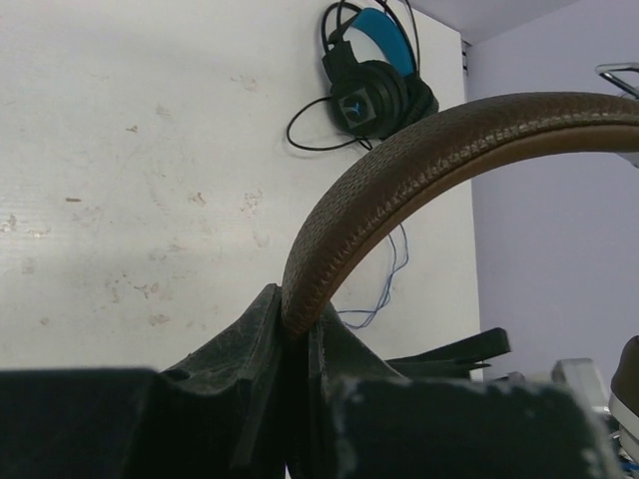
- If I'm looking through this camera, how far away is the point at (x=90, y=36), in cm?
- About 40.6 cm.
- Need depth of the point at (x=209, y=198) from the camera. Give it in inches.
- About 18.9 in.
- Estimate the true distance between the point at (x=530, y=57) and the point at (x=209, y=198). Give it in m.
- About 0.701 m.
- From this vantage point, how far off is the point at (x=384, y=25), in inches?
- About 25.3 in.
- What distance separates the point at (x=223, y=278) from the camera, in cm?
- About 48.7 cm.
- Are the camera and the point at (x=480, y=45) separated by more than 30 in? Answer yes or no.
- Yes.
